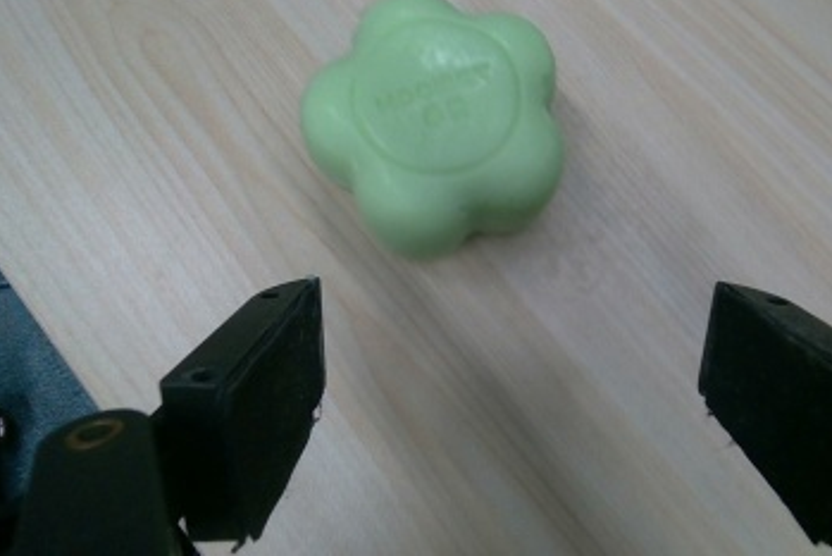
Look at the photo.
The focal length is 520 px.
[request] What gripper opening do I need for the green flower-shaped soap at <430, 127>?
[reply] 5.8cm
[request] Work out how far the green flower-shaped soap at <430, 127> is from the camera's viewpoint.
[reply] 11.6cm
